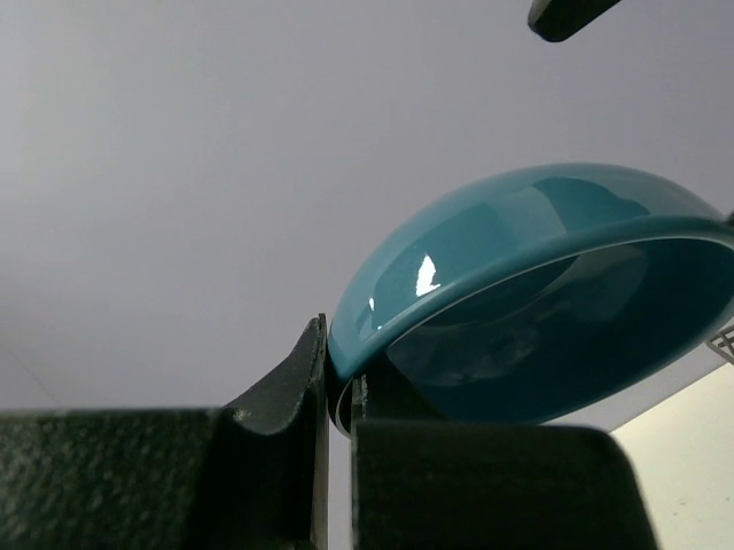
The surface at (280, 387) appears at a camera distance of 9.0 cm.
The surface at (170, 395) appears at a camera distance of 64.4 cm.
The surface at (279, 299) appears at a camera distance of 60.4 cm.
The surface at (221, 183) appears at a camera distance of 57.4 cm.
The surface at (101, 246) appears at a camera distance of 60.4 cm.
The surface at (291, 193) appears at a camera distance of 57.5 cm.
